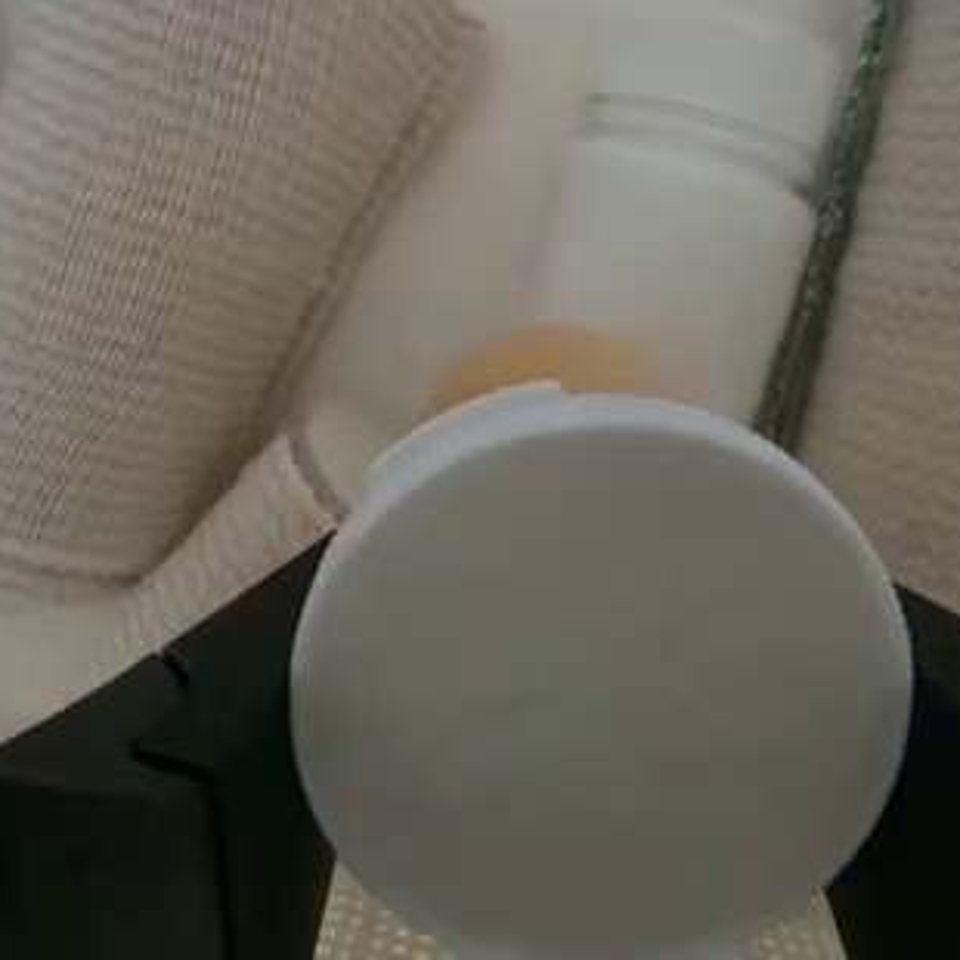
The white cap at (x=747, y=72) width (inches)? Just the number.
0.5

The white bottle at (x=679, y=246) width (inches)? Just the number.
1.4

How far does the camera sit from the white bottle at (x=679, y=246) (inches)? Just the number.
5.4

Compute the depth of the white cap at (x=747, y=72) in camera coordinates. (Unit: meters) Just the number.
0.136

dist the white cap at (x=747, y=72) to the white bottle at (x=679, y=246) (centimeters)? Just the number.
2.5

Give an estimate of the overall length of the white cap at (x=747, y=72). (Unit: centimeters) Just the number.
3.3

